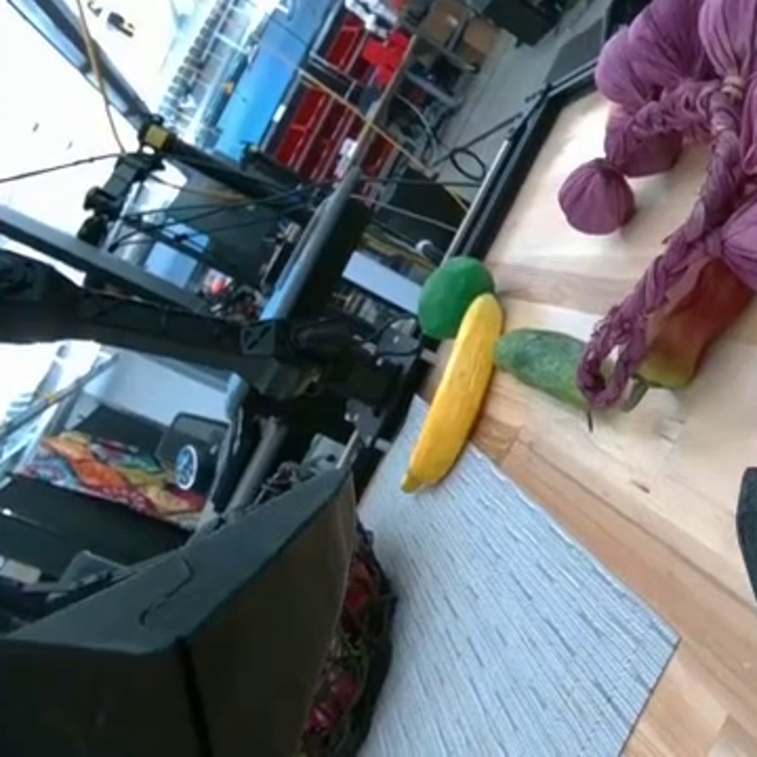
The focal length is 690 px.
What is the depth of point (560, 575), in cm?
34.5
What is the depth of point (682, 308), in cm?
30.4
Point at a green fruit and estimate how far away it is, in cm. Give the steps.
Pixel: (461, 282)
Edge pixels: (422, 328), (480, 263)
Apparent size = √((480 − 422)² + (328 − 263)²) = 87 px
Physical size ≈ 8.0 cm
Distance from the camera = focal length × physical size ÷ apparent size = 690 × 8.0 ÷ 87 = 63.4 cm
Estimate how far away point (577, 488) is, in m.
0.368
